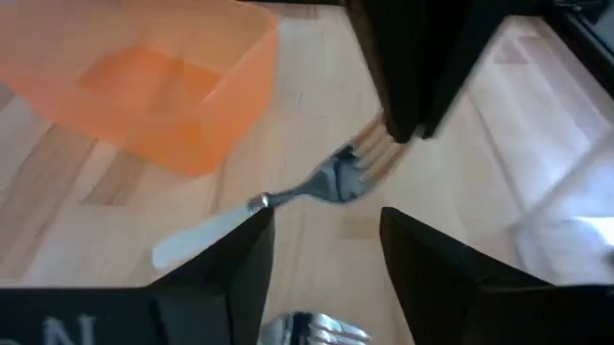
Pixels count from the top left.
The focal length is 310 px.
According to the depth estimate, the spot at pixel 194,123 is 17.2cm from the camera.
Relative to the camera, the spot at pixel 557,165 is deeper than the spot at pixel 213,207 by 3.5cm.
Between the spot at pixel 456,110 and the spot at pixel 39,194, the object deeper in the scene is the spot at pixel 456,110.
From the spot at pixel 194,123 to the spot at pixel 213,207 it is 6.1cm.
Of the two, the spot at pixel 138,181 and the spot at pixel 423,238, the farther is the spot at pixel 138,181.
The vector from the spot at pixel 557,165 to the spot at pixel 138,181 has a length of 31.4cm.
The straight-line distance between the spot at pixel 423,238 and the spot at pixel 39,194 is 24.3cm.
